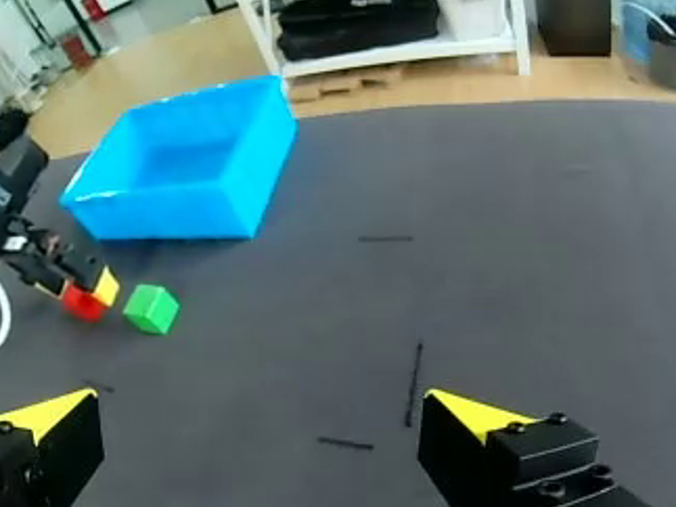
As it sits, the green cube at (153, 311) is 2.9 centimeters tall.
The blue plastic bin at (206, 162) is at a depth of 51.5 centimeters.
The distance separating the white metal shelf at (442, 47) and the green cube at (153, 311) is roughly 169.3 centimeters.
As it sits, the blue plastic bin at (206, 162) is 7.5 centimeters tall.
